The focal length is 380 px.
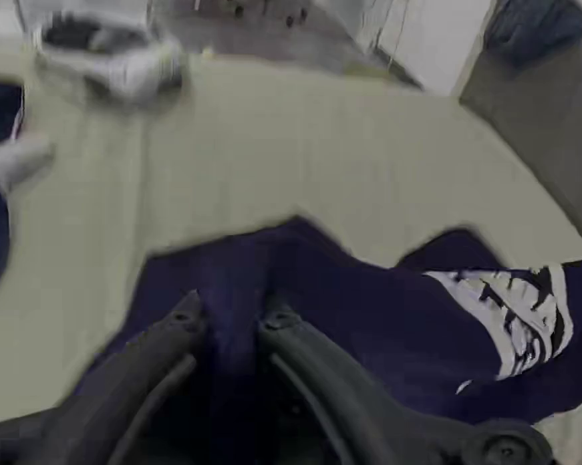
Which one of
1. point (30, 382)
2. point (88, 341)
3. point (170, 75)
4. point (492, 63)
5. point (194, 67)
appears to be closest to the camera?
point (30, 382)

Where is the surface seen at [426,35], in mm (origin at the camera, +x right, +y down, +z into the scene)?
(836, -1099, 1944)

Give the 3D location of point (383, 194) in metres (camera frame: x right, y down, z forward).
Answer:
(0.135, -0.052, 0.547)

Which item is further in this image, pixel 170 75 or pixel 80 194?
pixel 170 75

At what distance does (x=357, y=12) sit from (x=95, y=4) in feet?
6.553

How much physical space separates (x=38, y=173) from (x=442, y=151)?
2.240 feet

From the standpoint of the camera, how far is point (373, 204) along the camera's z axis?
0.524 m

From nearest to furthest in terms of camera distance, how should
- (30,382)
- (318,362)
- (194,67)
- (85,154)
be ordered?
(318,362)
(30,382)
(85,154)
(194,67)

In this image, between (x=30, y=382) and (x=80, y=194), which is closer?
(x=30, y=382)

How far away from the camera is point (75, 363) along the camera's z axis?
0.867 feet

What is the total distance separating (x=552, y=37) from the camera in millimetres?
635

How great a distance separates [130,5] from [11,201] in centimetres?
249.3

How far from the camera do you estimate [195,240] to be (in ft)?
1.277

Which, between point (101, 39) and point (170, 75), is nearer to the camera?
point (101, 39)

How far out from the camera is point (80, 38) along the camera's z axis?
48.7 cm

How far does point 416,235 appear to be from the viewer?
1.656 feet

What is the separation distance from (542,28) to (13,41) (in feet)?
3.737

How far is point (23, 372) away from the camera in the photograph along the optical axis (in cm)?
24.0

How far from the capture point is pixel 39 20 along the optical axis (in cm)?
164.8

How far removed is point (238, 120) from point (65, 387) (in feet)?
1.489

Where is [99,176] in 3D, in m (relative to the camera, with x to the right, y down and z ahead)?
(-0.221, -0.058, 0.402)

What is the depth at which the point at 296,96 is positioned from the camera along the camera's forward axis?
2.276 ft

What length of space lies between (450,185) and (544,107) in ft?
1.216
